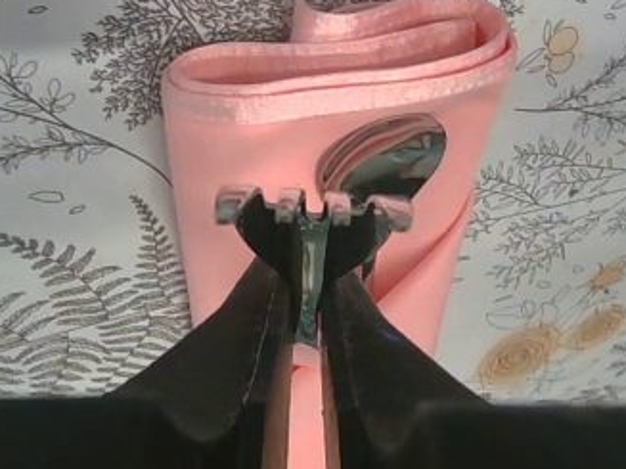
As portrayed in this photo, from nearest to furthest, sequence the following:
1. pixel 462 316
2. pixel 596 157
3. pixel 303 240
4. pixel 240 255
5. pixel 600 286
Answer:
pixel 303 240 → pixel 240 255 → pixel 596 157 → pixel 462 316 → pixel 600 286

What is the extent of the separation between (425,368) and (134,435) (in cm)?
5.3

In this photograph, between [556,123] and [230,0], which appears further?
[556,123]

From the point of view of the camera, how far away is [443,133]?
20.1 centimetres

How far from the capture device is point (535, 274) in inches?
11.83

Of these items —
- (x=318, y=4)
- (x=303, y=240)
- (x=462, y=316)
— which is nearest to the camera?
(x=303, y=240)

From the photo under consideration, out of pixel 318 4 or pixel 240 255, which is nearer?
pixel 318 4

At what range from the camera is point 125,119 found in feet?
0.623

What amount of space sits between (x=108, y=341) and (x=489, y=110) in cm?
13.9

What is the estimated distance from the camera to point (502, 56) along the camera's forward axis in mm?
186

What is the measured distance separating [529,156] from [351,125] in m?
0.091

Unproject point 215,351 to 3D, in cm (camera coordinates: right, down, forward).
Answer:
(-1.2, 1.4, 9.4)

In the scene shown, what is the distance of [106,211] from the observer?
208 millimetres

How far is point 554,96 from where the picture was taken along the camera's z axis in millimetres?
236

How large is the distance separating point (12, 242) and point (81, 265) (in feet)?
0.070

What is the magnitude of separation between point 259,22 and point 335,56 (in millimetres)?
22

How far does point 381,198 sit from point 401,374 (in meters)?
0.075

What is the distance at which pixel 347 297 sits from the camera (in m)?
0.116

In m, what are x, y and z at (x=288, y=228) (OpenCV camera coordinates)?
(-0.004, -0.001, 0.128)

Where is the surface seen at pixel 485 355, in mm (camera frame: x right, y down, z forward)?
(75, 52, 330)

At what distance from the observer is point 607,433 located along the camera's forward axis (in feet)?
0.110

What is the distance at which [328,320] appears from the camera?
11.6 cm
